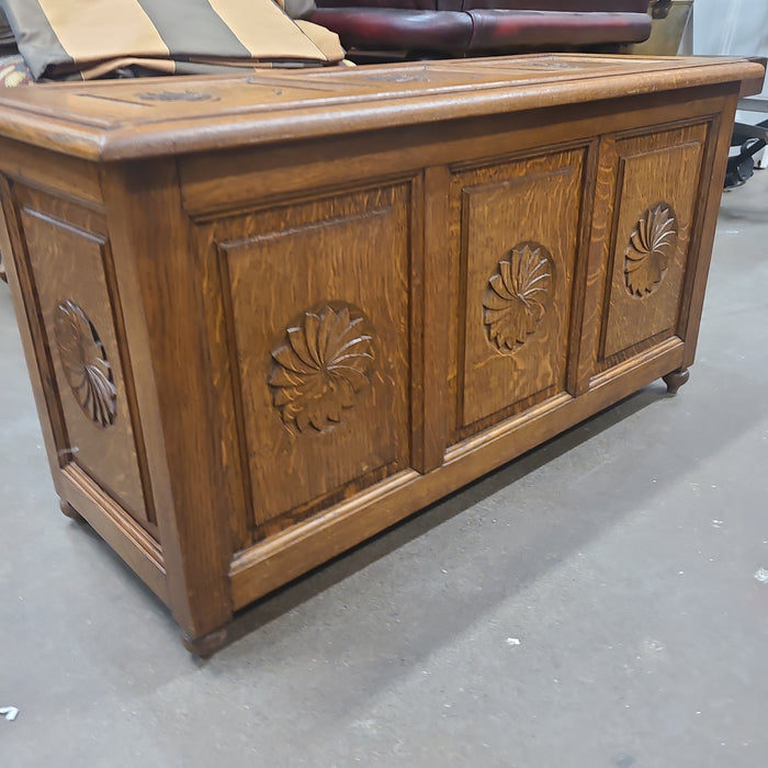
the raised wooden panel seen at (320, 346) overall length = 0.3 m
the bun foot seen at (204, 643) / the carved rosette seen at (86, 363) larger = The carved rosette
